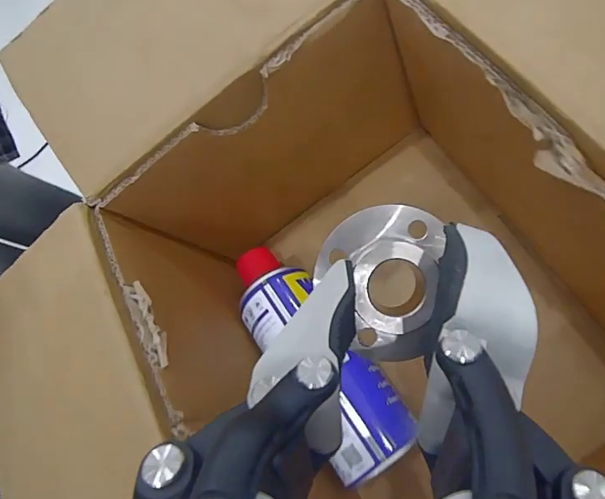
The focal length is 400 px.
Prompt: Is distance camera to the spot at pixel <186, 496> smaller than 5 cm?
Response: no

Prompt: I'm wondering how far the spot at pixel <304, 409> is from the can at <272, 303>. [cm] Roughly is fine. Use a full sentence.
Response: The segment joining the can at <272, 303> and the spot at pixel <304, 409> has a length of 21 cm.

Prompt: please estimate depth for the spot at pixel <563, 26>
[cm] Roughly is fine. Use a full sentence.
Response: As far as I can tell, the spot at pixel <563, 26> is 15 cm from the camera.

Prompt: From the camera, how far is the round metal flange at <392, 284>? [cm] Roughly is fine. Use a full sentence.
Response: The z-distance from the camera to the round metal flange at <392, 284> is 12 cm.

